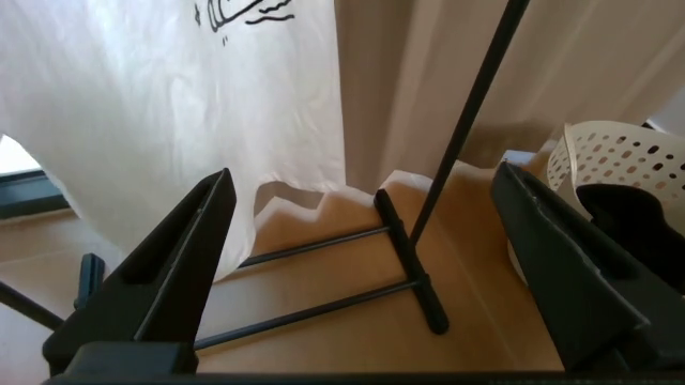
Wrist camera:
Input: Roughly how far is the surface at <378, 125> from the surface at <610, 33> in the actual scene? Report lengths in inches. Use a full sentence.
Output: The 3D distance between the surface at <378, 125> and the surface at <610, 33> comes to 22.2 in.
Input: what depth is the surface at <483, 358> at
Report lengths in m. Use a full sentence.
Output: In this image, the depth of the surface at <483, 358> is roughly 0.770 m.
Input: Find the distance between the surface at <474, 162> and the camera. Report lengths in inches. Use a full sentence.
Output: Relative to the camera, the surface at <474, 162> sits at a depth of 41.9 in.
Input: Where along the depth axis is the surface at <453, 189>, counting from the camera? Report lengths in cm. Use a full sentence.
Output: The surface at <453, 189> appears at a camera distance of 108.4 cm.
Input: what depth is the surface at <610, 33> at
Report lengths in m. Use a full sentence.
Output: The estimated depth of the surface at <610, 33> from the camera is 0.795 m.
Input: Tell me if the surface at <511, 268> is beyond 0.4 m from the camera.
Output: yes
